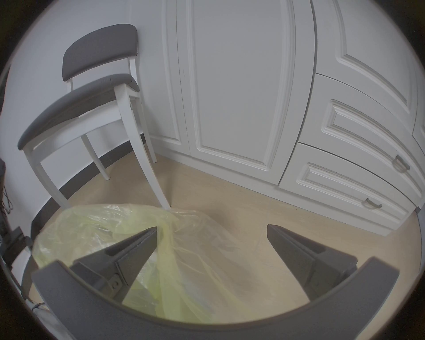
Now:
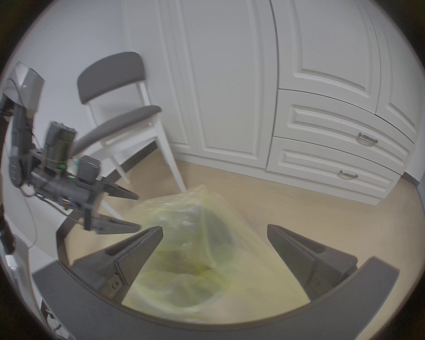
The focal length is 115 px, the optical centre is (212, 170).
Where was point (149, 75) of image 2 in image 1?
[142, 51]
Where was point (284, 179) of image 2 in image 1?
[297, 201]
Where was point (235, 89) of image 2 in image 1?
[251, 67]
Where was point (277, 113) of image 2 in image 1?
[309, 108]
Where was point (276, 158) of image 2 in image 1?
[295, 174]
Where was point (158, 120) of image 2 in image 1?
[124, 96]
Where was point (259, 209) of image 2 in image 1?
[262, 240]
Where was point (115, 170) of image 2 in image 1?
[93, 164]
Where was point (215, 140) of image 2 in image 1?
[214, 138]
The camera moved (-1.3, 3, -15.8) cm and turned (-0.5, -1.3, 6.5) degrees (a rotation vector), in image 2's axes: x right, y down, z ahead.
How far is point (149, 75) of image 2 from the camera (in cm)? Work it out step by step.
Match in image 1: (142, 51)
Lens distortion: too large to triangulate
Estimated depth ~ 46.8 cm
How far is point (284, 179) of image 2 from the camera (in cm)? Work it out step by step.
Match in image 1: (297, 201)
Lens distortion: too large to triangulate
Estimated depth ~ 53.4 cm
